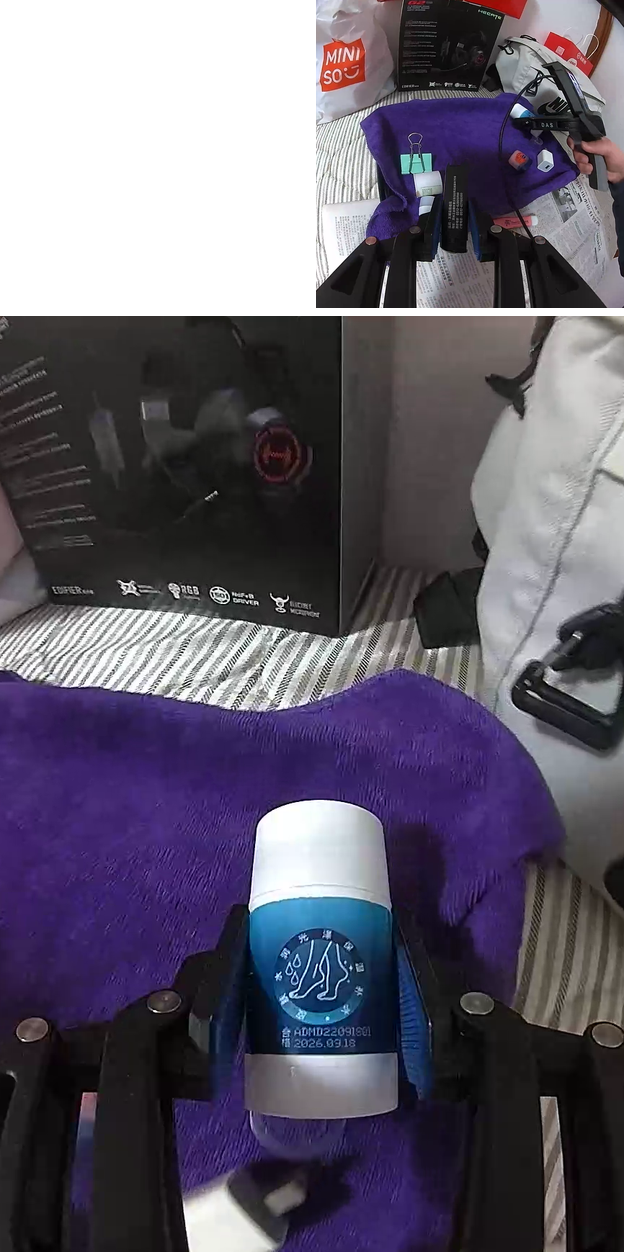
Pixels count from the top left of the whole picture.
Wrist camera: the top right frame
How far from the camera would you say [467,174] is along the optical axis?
135 mm

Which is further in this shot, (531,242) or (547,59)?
(547,59)

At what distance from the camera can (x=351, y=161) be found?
16.9cm

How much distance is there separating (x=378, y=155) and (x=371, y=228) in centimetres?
8.7

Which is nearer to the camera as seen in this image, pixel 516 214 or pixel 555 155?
pixel 516 214

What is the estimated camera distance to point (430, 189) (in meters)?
0.155

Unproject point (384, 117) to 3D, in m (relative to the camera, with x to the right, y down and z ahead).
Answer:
(-0.135, -0.060, 0.198)

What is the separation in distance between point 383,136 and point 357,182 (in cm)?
7.7

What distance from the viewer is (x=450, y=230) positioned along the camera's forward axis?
0.104 metres

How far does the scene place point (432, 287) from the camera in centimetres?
10.8

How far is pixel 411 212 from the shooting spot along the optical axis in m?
0.152

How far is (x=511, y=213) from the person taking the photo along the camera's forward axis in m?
0.191

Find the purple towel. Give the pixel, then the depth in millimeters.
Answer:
(456, 123), 265 millimeters

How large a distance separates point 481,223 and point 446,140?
0.552 ft

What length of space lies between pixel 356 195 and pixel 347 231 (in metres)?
0.054

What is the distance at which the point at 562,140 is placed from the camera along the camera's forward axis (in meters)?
0.364

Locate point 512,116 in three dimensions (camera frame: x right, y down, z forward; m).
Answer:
(0.091, -0.079, 0.291)

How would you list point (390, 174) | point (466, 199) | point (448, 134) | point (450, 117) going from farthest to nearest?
1. point (450, 117)
2. point (448, 134)
3. point (390, 174)
4. point (466, 199)

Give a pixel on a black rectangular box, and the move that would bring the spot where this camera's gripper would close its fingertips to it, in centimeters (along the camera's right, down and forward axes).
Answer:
(453, 208), offset (0.1, 0.1, -1.2)
